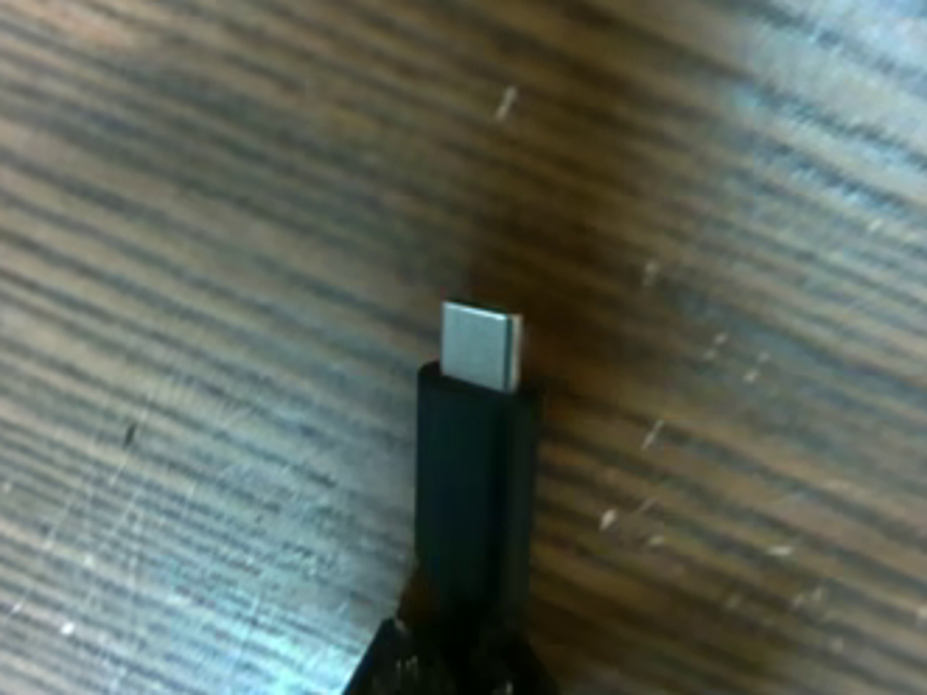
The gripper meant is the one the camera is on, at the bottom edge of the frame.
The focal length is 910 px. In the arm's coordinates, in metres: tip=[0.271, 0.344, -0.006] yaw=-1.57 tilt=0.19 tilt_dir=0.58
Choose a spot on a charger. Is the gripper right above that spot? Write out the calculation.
Charger: pixel (471, 497)
Spot straight below the gripper: (477, 654)
Offset right in the picture ≈ 0.000 m
Offset up in the picture ≈ 0.021 m
Picture right, in the arm's axes = (cos(yaw), sin(yaw)) = (cos(-1.57), sin(-1.57)) = (0.001, -1.000)
Picture up, in the arm's axes = (-sin(yaw), cos(yaw)) = (1.000, 0.001)
Move = offset right × picture right + offset up × picture up = 0.000 × (0.001, -1.000) + 0.021 × (1.000, 0.001) = (0.021, 0.000) m
Goal = tip + move = (0.271, 0.344) + (0.021, 0.000) = (0.292, 0.344) m
Distance to move = √(0.021² + 0.000²) = 0.021 m
Lined up (within 0.02 m)? 0.021 ≥ 0.02, so no
